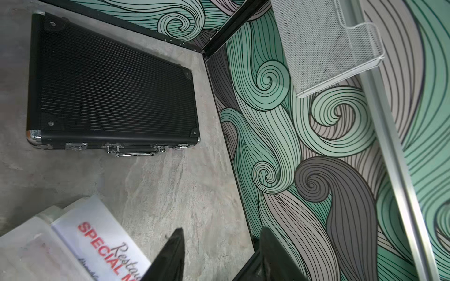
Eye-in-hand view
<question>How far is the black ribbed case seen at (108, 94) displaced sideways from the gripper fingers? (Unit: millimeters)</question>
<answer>210 mm left</answer>
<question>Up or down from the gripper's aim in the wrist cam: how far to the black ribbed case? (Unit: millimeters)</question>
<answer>32 mm up</answer>
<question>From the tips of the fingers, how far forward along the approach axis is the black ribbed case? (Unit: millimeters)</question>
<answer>around 237 mm</answer>
